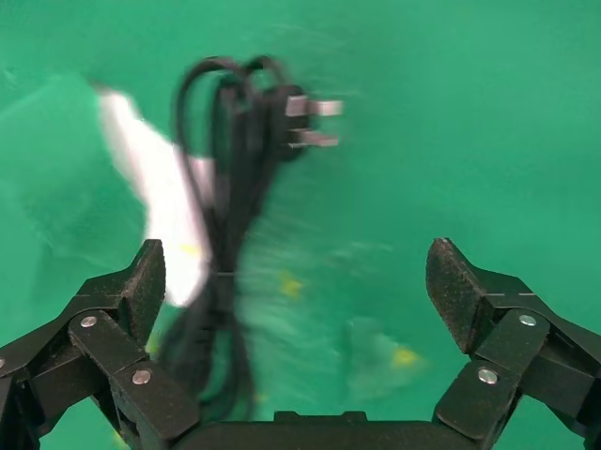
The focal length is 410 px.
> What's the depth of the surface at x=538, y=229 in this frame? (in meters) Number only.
0.206
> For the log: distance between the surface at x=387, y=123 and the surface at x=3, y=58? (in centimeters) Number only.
23.4
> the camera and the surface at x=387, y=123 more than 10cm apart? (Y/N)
Y
